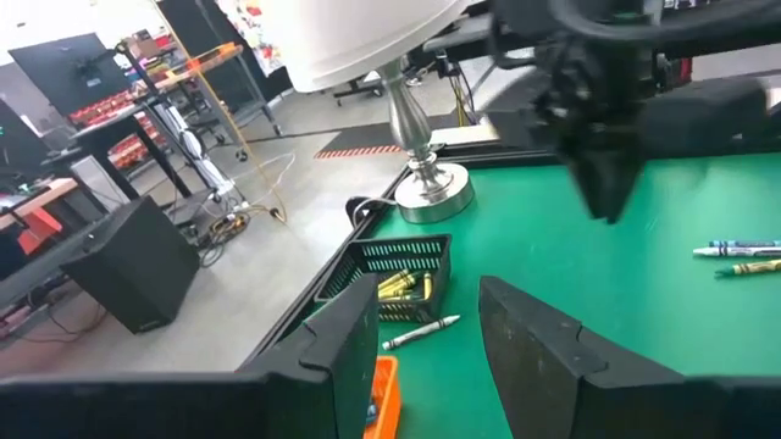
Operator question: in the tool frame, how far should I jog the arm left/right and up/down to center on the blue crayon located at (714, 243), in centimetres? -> Right 31.5 cm and down 10.0 cm
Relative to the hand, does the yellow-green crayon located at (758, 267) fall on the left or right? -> Right
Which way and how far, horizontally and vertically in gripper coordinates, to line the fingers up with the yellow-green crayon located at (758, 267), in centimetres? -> Right 32.5 cm and down 10.6 cm
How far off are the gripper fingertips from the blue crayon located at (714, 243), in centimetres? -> About 42.8 cm
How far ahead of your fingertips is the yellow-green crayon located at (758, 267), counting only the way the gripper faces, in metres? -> About 0.230 m
